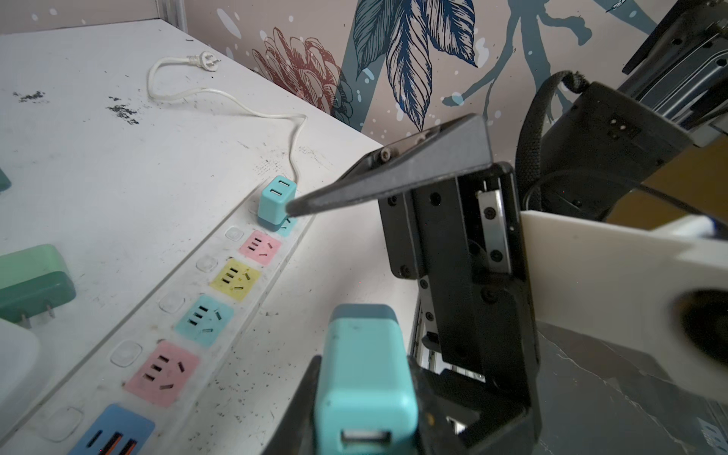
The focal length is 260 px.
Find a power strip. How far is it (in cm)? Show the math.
Position in the image: (155, 364)
Edges: (133, 311), (209, 384)
Size in pixels = √((209 - 133)² + (384 - 311)²) = 105 px
Real size ≈ 8.3 cm
Depth = focal length · real size / size in pixels = 260 · 8.3 / 105 = 20.6 cm
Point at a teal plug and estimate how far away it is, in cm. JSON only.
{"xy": [365, 408], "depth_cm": 6.0}
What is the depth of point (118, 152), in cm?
32.6
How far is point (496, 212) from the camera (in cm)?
12.0
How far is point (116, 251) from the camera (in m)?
0.256
